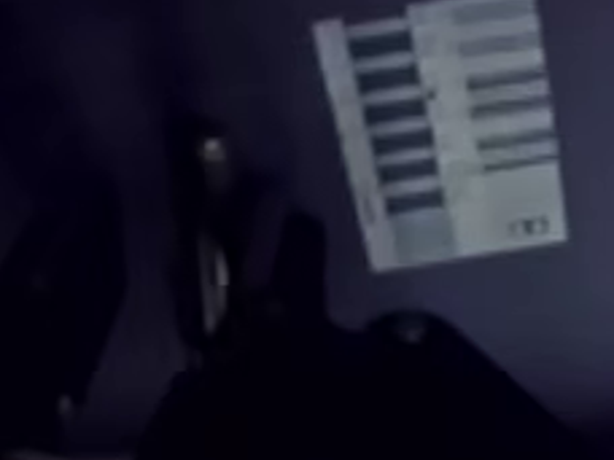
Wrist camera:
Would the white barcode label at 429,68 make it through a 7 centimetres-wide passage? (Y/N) Y.
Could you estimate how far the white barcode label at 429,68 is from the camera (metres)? About 0.168 metres.
